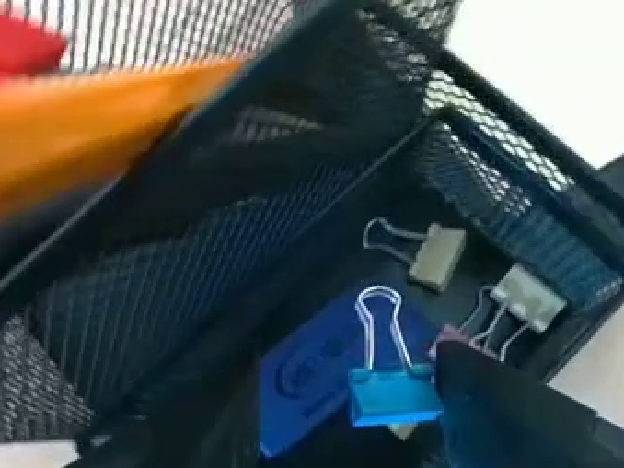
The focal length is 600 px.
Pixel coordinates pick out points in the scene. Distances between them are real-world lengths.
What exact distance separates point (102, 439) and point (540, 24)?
0.171 metres

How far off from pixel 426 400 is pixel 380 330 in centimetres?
5.0

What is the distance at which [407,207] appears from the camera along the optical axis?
0.164 metres

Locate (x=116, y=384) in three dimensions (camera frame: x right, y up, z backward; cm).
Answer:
(-4.7, -3.6, -14.1)

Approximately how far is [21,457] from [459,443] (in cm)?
11.5

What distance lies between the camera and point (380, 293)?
0.513 ft

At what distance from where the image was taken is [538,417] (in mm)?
74

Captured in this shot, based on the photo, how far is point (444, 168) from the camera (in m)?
0.158

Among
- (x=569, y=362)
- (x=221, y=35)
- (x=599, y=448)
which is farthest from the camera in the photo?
(x=221, y=35)

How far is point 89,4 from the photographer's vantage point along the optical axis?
0.193 metres

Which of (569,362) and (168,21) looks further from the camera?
(168,21)

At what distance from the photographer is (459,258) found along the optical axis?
0.522 ft

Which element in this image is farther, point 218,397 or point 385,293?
point 385,293

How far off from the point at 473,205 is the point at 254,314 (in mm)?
64

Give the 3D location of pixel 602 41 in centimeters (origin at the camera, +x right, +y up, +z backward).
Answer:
(8.4, 5.6, -17.8)

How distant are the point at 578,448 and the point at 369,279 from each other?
94mm

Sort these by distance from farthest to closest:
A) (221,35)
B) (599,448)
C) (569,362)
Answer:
(221,35) → (569,362) → (599,448)

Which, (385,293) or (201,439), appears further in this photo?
(385,293)

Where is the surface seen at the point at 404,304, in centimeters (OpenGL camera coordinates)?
(2.4, -1.9, -15.5)

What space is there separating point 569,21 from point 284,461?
0.150 metres

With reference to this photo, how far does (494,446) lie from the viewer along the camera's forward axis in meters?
0.080

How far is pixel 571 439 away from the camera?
0.223 ft

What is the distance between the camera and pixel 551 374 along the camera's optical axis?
0.145 meters
